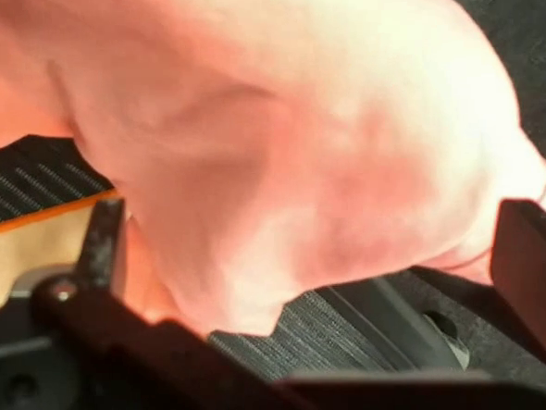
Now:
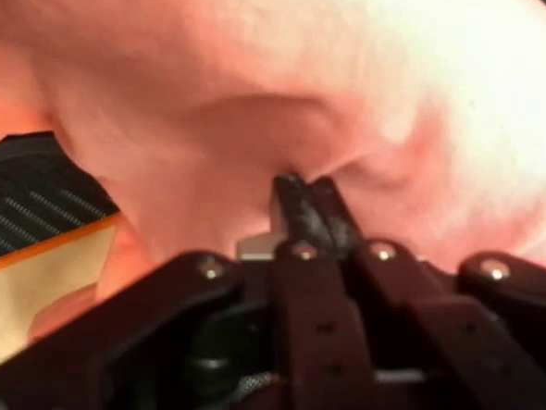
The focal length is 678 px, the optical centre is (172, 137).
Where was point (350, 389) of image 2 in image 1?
on the gripper
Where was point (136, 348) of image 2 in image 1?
on the gripper
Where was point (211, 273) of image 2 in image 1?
on the gripper
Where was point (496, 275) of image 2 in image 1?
on the gripper
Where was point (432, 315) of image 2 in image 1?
on the gripper
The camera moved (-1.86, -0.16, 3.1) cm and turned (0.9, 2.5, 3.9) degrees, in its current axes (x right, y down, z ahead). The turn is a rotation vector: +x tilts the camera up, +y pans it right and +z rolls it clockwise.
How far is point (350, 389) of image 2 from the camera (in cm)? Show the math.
In image 1: it moves with the camera, so can't triangulate
Estimated depth ≈ 8.4 cm
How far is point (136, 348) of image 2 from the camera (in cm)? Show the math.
In image 1: it moves with the camera, so can't triangulate
Estimated depth ≈ 10.0 cm
